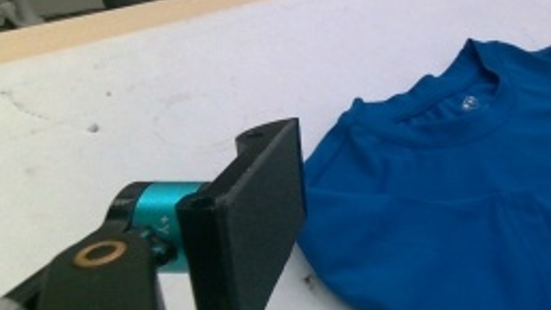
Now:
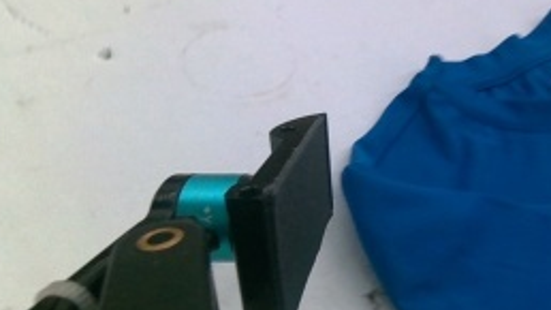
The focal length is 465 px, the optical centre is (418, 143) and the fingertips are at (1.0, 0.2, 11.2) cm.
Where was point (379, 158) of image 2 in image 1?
[315, 179]
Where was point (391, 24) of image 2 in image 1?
[325, 79]
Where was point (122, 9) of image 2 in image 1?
[105, 94]
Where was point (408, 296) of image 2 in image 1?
[334, 273]
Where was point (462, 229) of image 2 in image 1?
[378, 223]
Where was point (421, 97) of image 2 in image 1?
[346, 130]
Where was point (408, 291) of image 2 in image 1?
[334, 270]
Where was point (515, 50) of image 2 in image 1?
[428, 86]
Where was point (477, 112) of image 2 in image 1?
[394, 137]
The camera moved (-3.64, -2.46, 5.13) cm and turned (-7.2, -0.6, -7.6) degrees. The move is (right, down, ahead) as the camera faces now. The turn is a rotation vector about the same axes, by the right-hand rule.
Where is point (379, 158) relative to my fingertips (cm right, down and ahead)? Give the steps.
Same point in image 1: (315, 179)
Lens distortion: small
With the camera's turn undone = (315, 179) rotated by (7.2, 0.6, 7.6) degrees = (320, 107)
Disparity in x = 320 − 379 = -59 px
Pixels from centre = 320 − 418 = -98 px
Depth = (focal length × move right − pixels from centre × move ahead) ÷ disparity = (465 × (-3.64) − (-98) × 5.13) ÷ (-59) = (-1692.6 − (-502.74)) ÷ (-59) = -1189.86 ÷ (-59) = 20.2 cm
Right of the camera = (x − centre x) × depth ÷ focal length = (379 − 418) × 20.2 ÷ 465 = -1.7 cm
Down from the camera = (y − centre y) × depth ÷ focal length = (158 − 143) × 20.2 ÷ 465 = 0.7 cm
From the fingertips = (right, down, depth) − fingertips = (-1.7, 0.7, 20.2) − (1.0, 0.2, 11.2) = (-2.7, 0.5, 9.0) cm
Between the fingers? no
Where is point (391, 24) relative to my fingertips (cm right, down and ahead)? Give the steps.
Same point in image 1: (325, 79)
Lens distortion: small
With the camera's turn undone = (325, 79) rotated by (7.2, 0.6, 7.6) degrees = (341, 7)
Disparity in x = 341 − 391 = -50 px
Pixels from centre = 341 − 418 = -77 px
Depth = (focal length × move right − pixels from centre × move ahead) ÷ disparity = (465 × (-3.64) − (-77) × 5.13) ÷ (-50) = (-1692.6 − (-395.01)) ÷ (-50) = -1297.59 ÷ (-50) = 26.0 cm
Right of the camera = (x − centre x) × depth ÷ focal length = (391 − 418) × 26.0 ÷ 465 = -1.5 cm
Down from the camera = (y − centre y) × depth ÷ focal length = (24 − 143) × 26.0 ÷ 465 = -6.7 cm
From the fingertips = (right, down, depth) − fingertips = (-1.5, -6.7, 26.0) − (1.0, 0.2, 11.2) = (-2.5, -6.9, 14.8) cm
Between the fingers? no
